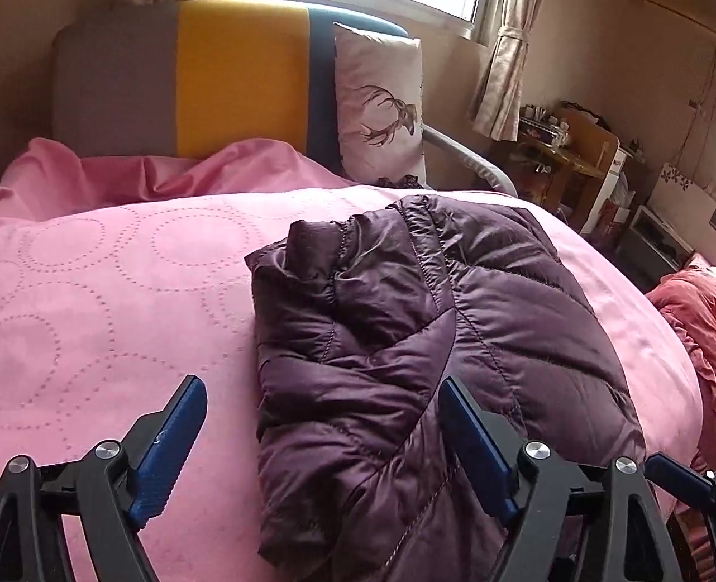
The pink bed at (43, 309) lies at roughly 8 in from the camera.
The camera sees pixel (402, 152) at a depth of 37 in.
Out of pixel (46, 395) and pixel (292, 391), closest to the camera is pixel (292, 391).
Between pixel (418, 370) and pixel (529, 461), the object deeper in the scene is pixel (418, 370).
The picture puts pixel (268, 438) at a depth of 4 in.
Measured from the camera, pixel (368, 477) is 4 in away.
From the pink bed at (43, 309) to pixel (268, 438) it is 10 in.
